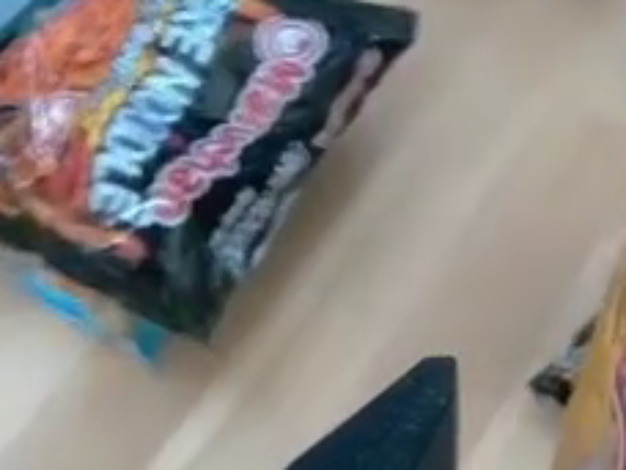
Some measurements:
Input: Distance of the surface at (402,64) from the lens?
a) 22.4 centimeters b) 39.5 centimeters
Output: b) 39.5 centimeters
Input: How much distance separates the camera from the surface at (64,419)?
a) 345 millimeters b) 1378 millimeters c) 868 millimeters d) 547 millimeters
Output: a) 345 millimeters
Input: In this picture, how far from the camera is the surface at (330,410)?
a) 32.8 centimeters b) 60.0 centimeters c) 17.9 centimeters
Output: a) 32.8 centimeters
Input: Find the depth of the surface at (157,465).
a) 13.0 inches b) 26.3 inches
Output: a) 13.0 inches
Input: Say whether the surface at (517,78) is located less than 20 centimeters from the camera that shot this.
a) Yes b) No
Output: b) No
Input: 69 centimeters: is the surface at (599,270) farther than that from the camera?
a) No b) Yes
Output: a) No
